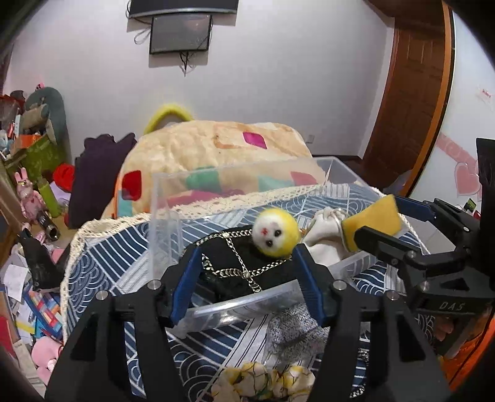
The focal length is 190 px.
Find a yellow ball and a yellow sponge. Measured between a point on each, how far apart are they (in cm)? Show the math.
Yellow ball: pixel (275, 235), depth ~ 16.9 cm
Yellow sponge: pixel (380, 216), depth ~ 14.5 cm
Difference in the image plane ~ 9.9 cm
Depth difference = 16.9 - 14.5 = 2.4 cm
Total distance = sqrt(difference in the image plane**2 + depth difference**2) = sqrt(9.9**2 + 2.4**2) = 10.2 cm
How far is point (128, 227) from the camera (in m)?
0.225
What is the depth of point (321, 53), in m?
1.177
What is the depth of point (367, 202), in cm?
21.5
